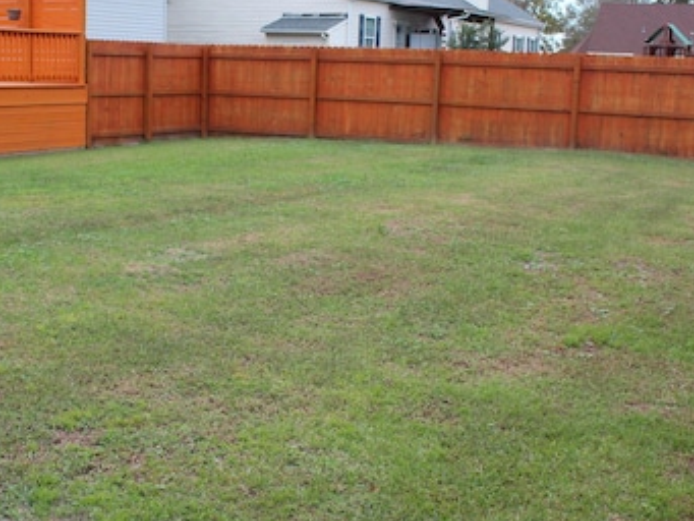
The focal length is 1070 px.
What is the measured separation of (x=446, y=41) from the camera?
39123 mm

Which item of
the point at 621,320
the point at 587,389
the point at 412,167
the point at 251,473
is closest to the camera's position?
the point at 251,473

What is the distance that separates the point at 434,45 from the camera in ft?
121

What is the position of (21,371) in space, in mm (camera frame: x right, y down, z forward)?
(-1544, 526, 5013)

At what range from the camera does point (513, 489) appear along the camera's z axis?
4037mm

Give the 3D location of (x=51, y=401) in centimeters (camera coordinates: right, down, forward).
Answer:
(-129, 62, 464)

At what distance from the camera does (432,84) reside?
61.6 ft

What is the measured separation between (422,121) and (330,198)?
323 inches

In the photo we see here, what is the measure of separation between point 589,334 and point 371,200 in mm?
5014

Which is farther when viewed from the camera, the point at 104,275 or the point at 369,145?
the point at 369,145

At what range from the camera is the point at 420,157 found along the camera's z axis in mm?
15859

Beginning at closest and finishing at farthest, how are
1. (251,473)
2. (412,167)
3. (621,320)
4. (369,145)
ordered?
(251,473) < (621,320) < (412,167) < (369,145)

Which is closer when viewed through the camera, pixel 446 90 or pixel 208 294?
pixel 208 294

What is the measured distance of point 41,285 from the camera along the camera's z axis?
666 cm

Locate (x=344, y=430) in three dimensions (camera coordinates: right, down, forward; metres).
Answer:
(-0.01, 0.71, 4.51)

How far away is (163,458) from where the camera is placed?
412 centimetres

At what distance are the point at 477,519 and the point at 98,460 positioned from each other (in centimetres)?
144

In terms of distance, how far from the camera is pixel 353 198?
438 inches

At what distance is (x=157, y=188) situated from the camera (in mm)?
11217

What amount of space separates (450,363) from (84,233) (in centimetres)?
402

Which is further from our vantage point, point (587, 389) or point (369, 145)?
point (369, 145)

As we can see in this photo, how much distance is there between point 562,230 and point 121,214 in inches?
155

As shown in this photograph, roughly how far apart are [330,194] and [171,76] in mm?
8033
